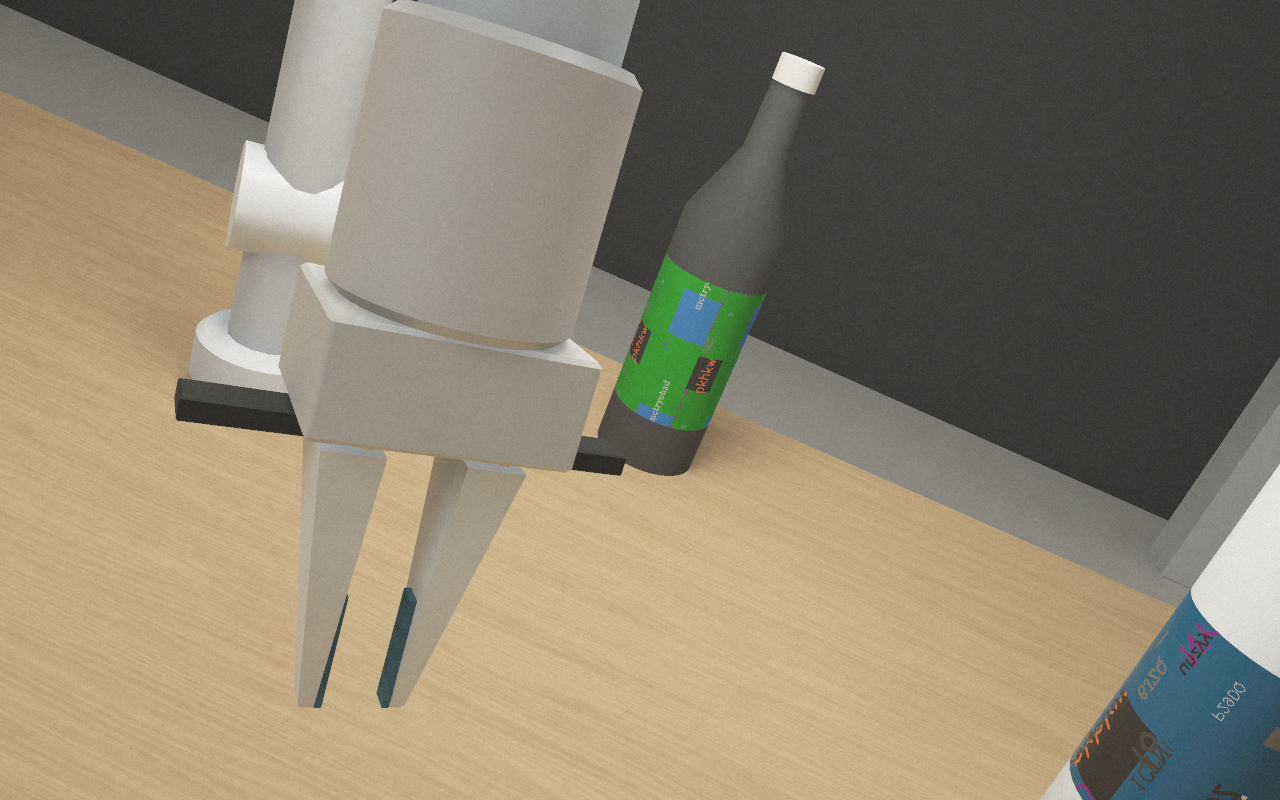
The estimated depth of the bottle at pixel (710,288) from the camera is 2.3 ft.
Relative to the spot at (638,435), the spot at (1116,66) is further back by 6.9 ft.
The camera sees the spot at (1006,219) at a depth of 9.9 ft.
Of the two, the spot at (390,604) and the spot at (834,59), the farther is the spot at (834,59).
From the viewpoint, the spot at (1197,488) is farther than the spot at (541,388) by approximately 8.3 ft.
